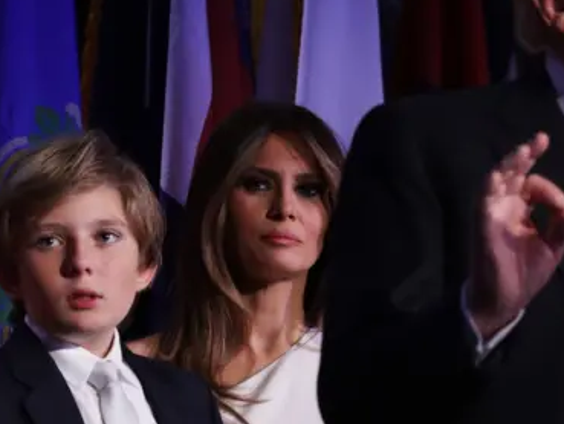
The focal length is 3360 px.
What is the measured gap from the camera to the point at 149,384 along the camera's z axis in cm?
420

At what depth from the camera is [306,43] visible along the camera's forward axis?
22.4 ft

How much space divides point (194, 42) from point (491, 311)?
14.6 feet

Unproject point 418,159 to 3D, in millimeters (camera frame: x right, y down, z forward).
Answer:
(120, -46, 2970)

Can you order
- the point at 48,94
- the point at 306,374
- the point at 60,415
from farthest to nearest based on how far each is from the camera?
1. the point at 48,94
2. the point at 306,374
3. the point at 60,415

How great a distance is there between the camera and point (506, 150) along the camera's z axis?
3.01 metres

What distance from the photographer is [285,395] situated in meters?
4.95

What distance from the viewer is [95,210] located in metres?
4.31

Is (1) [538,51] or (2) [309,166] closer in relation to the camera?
(1) [538,51]

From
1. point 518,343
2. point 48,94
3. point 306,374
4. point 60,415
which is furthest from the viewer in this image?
point 48,94

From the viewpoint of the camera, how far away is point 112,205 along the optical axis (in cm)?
434

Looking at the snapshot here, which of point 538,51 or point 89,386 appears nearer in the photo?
point 538,51

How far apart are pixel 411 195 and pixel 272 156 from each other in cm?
220

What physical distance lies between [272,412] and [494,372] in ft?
7.15

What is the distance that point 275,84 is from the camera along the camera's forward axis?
704 cm

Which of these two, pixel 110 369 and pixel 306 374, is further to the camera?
pixel 306 374

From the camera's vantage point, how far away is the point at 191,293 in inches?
201

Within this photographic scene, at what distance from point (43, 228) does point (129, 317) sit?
220cm

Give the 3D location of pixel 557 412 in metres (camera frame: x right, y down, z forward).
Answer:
(0.23, 0.17, 2.79)

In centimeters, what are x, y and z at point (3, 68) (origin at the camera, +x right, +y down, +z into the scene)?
(-56, -29, 674)

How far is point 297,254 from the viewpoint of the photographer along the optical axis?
5.04 meters

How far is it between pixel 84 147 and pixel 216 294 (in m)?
0.67

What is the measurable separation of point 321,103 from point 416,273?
12.9 ft
